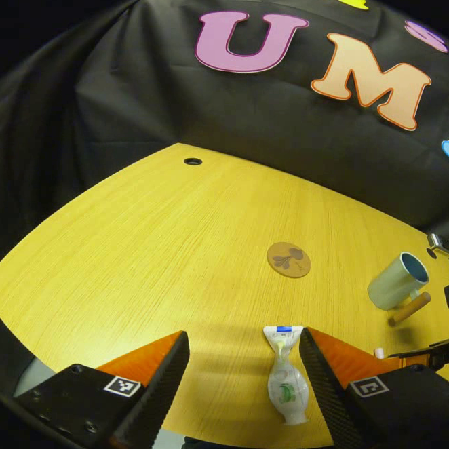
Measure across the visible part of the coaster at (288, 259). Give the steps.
Physical size ≈ 9.1 cm
Opposite edges: (267, 249), (309, 270)
Size in the image = √((309 − 267)² + (270 − 249)²) = 47 px
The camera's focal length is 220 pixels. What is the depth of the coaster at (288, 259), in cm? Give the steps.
Distance from the camera = focal length × physical size / size in the image = 220 × 9.1 / 47 = 42.6 cm
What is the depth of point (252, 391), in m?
0.211
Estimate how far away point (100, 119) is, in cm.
53.0
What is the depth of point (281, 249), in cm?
41.7
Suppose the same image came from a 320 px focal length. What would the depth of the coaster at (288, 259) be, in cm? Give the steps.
Distance from the camera = focal length × physical size / size in the image = 320 × 9.1 / 47 = 62.0 cm
